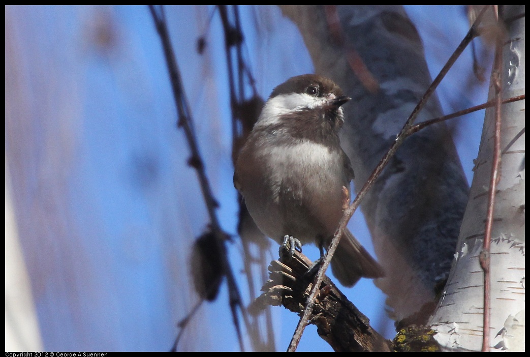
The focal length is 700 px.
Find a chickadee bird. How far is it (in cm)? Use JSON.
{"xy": [302, 173], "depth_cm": 29.8}
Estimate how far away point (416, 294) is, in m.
0.27
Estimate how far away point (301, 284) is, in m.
0.25
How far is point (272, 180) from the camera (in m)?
0.30
